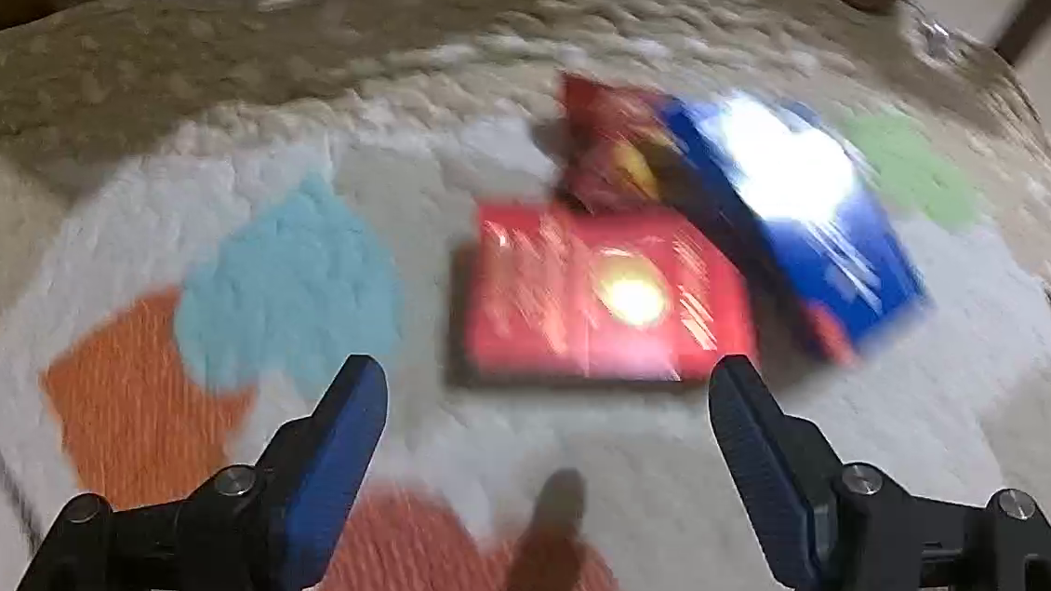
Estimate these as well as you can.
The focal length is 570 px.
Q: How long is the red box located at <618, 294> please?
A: approximately 88 mm
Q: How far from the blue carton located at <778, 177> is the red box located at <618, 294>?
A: approximately 67 mm
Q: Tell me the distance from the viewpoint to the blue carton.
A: approximately 181 mm
